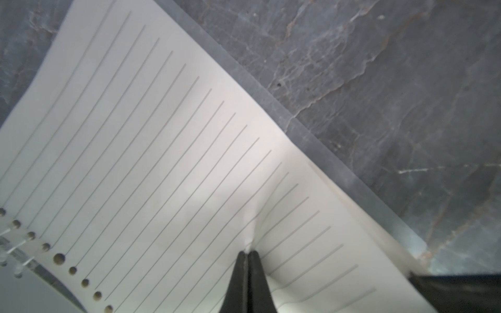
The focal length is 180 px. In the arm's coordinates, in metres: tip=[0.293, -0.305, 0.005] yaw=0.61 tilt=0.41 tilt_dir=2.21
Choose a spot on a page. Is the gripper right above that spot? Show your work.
Page: pixel (154, 175)
Spot straight below the gripper: (249, 252)
Gap right in the picture ≈ -0.053 m
Gap up in the picture ≈ 0.042 m
Picture right, in the arm's axes = (cos(yaw), sin(yaw)) = (cos(0.61), sin(0.61)) = (0.820, 0.573)
Picture up, in the arm's axes = (-sin(yaw), cos(yaw)) = (-0.573, 0.820)
Move = gap right · picture right + gap up · picture up = -0.053 · (0.820, 0.573) + 0.042 · (-0.573, 0.820) = (-0.068, 0.004) m
Target = tip + move = (0.293, -0.305) + (-0.068, 0.004) = (0.225, -0.301) m
Distance to move = √((-0.068)² + 0.004²) = 0.068 m
Lined up (within 0.02 m)? 0.068 ≥ 0.02, so no
